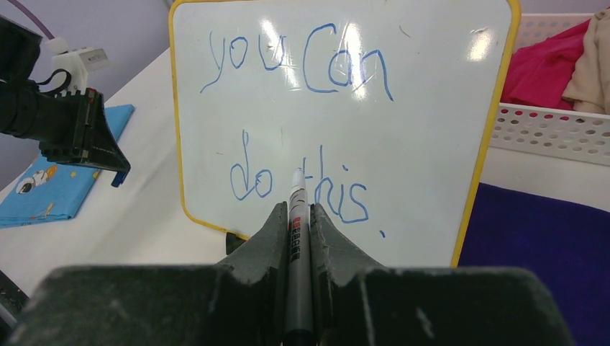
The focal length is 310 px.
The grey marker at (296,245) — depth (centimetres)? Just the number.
11.5

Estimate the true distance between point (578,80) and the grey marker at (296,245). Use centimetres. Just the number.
43.7

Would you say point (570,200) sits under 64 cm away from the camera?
yes

